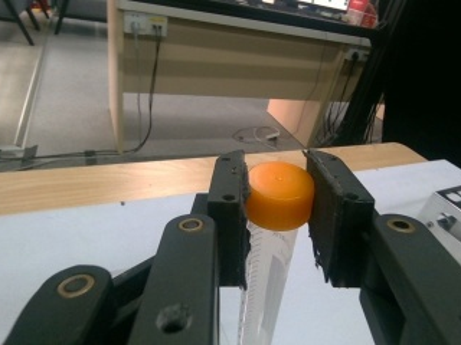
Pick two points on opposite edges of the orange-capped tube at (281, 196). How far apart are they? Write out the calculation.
True size ≈ 1.9 cm
Edges: (250, 192), (312, 200)
Size in pixels = √((312 - 250)² + (200 - 192)²) = 63 px
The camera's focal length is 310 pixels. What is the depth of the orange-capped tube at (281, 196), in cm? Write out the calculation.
Distance from the camera = focal length · true size / size in pixels = 310 · 1.9 / 63 = 9.3 cm
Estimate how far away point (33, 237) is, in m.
0.28
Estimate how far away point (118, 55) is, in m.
1.33
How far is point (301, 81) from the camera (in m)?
1.70
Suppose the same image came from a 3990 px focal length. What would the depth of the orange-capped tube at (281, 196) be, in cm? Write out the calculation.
Distance from the camera = focal length · true size / size in pixels = 3990 · 1.9 / 63 = 120.3 cm
